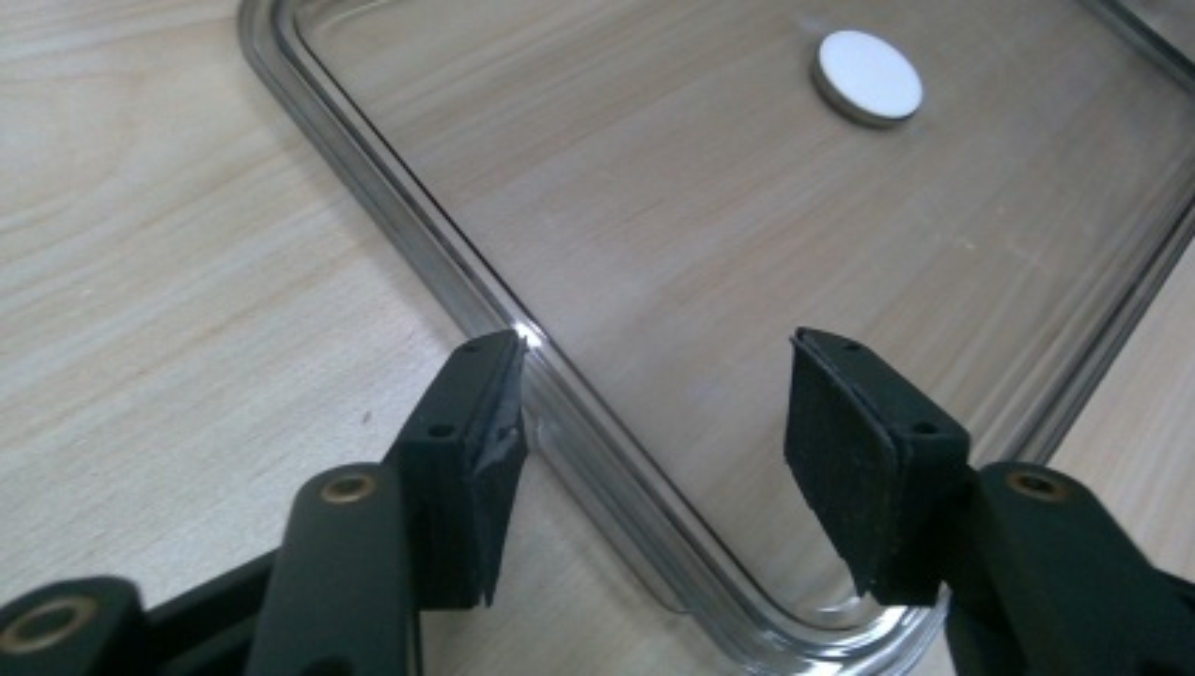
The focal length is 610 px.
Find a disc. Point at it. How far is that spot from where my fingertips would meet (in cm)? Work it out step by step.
Where the fingertips would meet: pixel (649, 378), depth ≈ 11.4 cm
Disc: pixel (869, 77), depth ≈ 19.4 cm
Forward = object depth − fingertip depth = 19.4 − 11.4 = 8.0 cm
Right of the fingertips ≈ 7.7 cm
Down from the fingertips ≈ -9.1 cm
Total distance = √(forward² + right² + down²) = √(8.0² + 7.7² + (-9.1)²) = 14.4 cm
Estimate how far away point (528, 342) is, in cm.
13.3
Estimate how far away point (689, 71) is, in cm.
17.9
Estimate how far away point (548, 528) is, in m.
0.119
